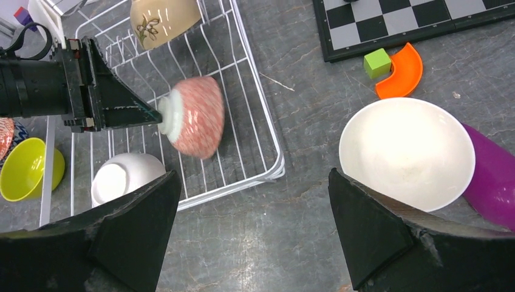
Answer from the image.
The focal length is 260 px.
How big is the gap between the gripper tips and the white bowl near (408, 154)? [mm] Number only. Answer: 211
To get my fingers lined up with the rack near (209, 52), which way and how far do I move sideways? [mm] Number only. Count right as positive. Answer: -80
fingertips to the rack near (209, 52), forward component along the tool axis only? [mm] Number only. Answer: 339
